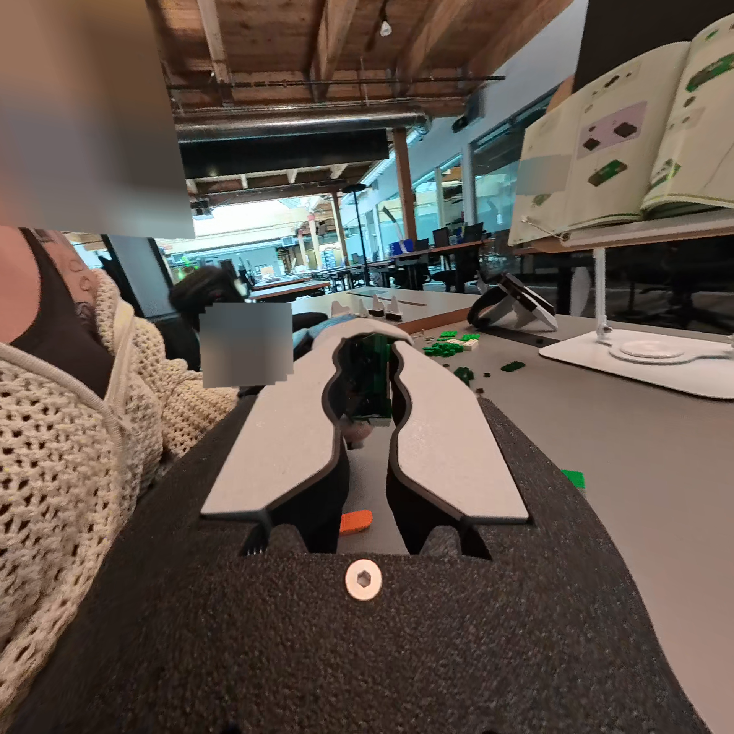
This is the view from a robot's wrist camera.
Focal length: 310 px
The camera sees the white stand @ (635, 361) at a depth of 39 cm.
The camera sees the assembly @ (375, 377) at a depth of 14 cm.
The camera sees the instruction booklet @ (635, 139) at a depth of 35 cm.
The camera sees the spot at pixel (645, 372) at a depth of 36 cm.
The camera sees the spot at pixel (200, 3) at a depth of 258 cm.
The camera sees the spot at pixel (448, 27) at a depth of 337 cm.
